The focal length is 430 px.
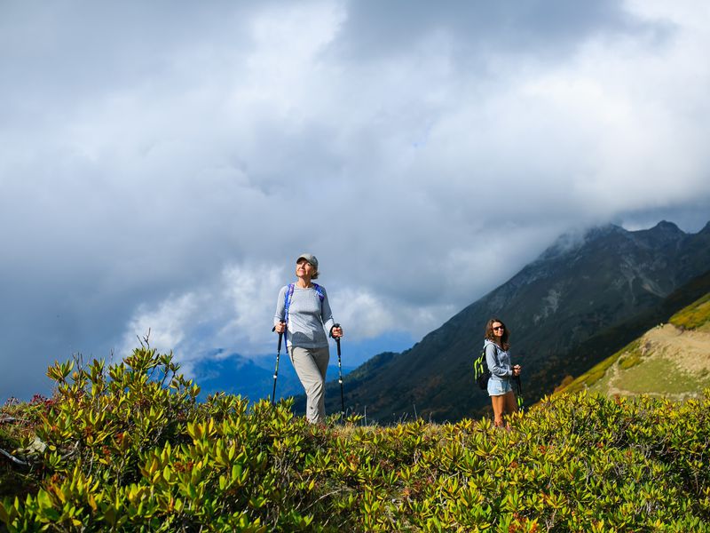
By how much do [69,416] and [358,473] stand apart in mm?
2724

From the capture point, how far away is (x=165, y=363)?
197 inches

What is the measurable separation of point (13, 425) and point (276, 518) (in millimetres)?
4290

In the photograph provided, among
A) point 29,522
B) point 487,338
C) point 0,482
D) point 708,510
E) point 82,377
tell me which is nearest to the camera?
point 29,522

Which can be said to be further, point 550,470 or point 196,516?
point 550,470

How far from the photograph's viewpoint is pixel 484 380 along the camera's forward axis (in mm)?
10648

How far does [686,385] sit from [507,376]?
131 feet

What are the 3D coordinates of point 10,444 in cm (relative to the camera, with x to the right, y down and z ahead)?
(-376, 194, 468)

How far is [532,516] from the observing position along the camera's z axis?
14.1 feet

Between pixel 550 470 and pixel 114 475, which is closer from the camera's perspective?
pixel 114 475

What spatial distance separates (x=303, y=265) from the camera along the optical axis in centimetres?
862

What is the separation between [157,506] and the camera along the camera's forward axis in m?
2.69

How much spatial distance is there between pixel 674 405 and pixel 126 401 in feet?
33.2

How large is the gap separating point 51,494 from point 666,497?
19.3ft

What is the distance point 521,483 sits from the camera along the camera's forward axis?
15.1 feet

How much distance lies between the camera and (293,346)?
8.14 m

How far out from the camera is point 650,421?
25.1 feet

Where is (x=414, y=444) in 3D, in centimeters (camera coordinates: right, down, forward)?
(75, 227, 546)

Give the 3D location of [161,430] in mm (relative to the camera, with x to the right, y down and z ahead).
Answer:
(-1828, 1544, 4043)

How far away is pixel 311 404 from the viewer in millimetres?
8008

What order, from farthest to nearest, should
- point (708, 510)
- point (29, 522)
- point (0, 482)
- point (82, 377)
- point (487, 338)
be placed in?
point (487, 338)
point (708, 510)
point (82, 377)
point (0, 482)
point (29, 522)

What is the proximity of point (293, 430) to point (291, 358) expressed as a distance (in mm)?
3342

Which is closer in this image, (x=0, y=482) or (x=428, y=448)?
(x=0, y=482)
